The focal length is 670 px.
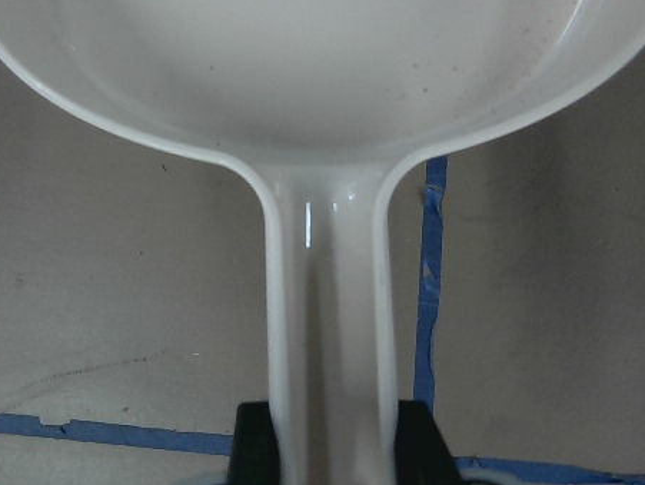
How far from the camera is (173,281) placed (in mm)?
330

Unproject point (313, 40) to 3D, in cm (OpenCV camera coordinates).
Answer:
(-0.3, -6.8, 22.1)

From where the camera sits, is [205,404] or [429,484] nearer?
[429,484]

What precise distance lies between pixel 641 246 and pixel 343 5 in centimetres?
20.0

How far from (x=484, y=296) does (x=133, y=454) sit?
0.188 metres

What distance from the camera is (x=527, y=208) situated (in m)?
0.329

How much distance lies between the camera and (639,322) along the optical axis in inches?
13.05

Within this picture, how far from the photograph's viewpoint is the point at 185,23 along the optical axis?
22.1cm

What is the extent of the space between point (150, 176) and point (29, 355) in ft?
0.356

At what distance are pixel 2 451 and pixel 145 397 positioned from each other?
0.077 m

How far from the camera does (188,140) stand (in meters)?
0.178

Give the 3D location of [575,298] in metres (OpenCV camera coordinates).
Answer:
(0.122, 0.027, 0.331)

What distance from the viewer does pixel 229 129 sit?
0.219m

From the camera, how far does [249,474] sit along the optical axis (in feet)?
0.413

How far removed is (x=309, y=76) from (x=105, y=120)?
7.7 cm

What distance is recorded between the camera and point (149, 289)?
329 millimetres

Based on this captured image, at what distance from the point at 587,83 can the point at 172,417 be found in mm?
248

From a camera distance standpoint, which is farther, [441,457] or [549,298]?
[549,298]

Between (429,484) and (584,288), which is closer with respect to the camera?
(429,484)

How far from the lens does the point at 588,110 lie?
328 millimetres

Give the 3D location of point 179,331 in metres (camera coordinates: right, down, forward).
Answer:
(-0.071, 0.044, 0.330)
